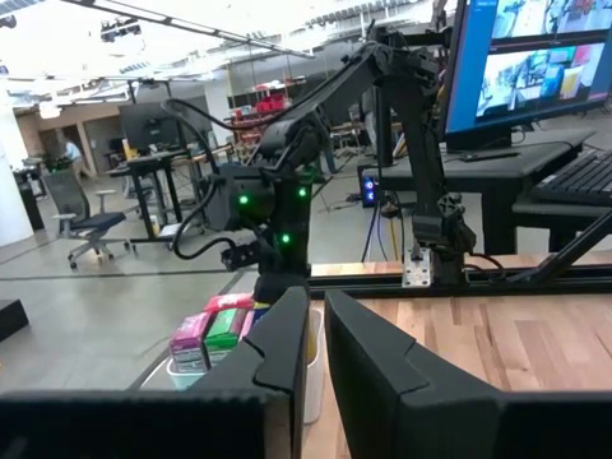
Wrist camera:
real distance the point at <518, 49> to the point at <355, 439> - 37.9 inches
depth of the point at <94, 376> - 73.9 inches
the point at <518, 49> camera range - 33.5 inches
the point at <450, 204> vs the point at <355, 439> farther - the point at <450, 204>
